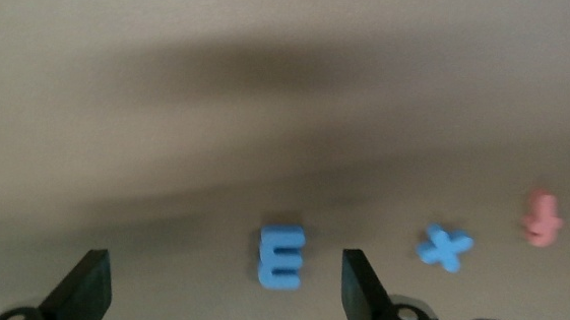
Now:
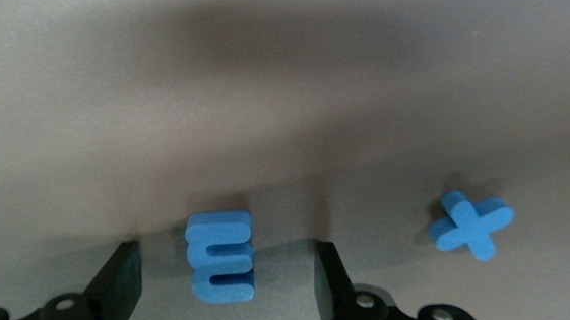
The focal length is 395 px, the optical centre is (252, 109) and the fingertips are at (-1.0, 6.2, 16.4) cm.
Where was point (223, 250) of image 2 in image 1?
[284, 252]
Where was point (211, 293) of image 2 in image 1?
[270, 280]
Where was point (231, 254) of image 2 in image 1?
[289, 255]
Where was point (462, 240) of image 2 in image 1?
[438, 257]
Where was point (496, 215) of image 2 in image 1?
[462, 242]
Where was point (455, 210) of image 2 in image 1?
[436, 237]
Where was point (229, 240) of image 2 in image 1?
[290, 245]
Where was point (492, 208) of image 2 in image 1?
[460, 237]
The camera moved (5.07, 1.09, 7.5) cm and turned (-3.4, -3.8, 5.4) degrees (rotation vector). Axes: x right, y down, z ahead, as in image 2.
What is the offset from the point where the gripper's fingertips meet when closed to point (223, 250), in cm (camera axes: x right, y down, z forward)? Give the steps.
In image 1: (284, 252)
Lens distortion: small
Without the rotation = (284, 252) rotated by (3.4, 3.8, -5.4) degrees = (322, 222)
Shift in x = 322 − 223 = 99 px
Pixels from centre = 322 − 252 = 70 px
Depth = (focal length × move right − pixels from centre × move ahead) / shift = (395 × 5.07 − 70 × 7.5) / 99 = (2002.65 − 525) / 99 = 1477.65 / 99 = 14.9 cm
Right of the camera = (x − centre x) × depth / focal length = (223 − 252) × 14.9 / 395 = -1.1 cm
Down from the camera = (y − centre y) × depth / focal length = (250 − 109) × 14.9 / 395 = 5.3 cm
Offset = (right, down, depth) − fingertips = (-1.1, 5.3, 14.9) − (-1.0, 6.2, 16.4) = (-0.1, -0.9, -1.5) cm
Between the fingers? yes
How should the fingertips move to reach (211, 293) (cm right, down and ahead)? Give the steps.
In image 1: (270, 280)
Lens distortion: small
Without the rotation = (270, 280) rotated by (3.4, 3.8, -5.4) degrees = (310, 250)
Shift in x = 310 − 211 = 99 px
Pixels from centre = 310 − 252 = 58 px
Depth = (focal length × move right − pixels from centre × move ahead) / shift = (395 × 5.07 − 58 × 7.5) / 99 = (2002.65 − 435) / 99 = 1567.65 / 99 = 15.8 cm
Right of the camera = (x − centre x) × depth / focal length = (211 − 252) × 15.8 / 395 = -1.6 cm
Down from the camera = (y − centre y) × depth / focal length = (293 − 109) × 15.8 / 395 = 7.4 cm
Offset = (right, down, depth) − fingertips = (-1.6, 7.4, 15.8) − (-1.0, 6.2, 16.4) = (-0.6, 1.2, -0.6) cm
Between the fingers? maybe
